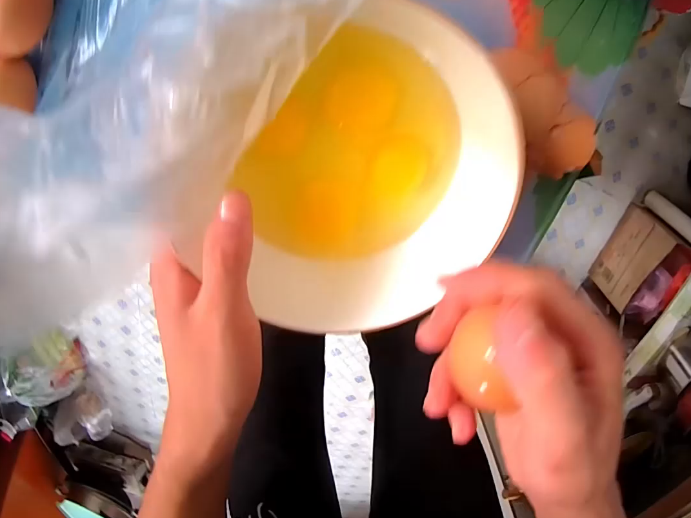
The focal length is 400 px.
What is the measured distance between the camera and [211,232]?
0.529 ft

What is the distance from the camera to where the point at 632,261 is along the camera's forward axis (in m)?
0.777

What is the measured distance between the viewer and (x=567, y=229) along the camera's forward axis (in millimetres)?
850

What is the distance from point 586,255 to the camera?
892 mm

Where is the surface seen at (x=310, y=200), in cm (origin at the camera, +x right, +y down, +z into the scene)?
(-1.8, -3.0, 20.2)

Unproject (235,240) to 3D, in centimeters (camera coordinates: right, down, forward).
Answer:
(-4.6, -0.8, 16.0)

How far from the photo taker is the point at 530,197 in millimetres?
242

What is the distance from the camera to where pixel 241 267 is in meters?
0.161

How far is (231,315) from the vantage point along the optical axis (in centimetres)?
15.8

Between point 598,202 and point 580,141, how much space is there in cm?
80.6

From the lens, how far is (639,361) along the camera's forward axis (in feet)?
2.178

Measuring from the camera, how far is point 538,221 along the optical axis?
0.251m

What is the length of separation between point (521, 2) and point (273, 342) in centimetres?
34.4

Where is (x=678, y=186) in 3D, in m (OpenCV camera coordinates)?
(0.875, -0.191, 0.765)
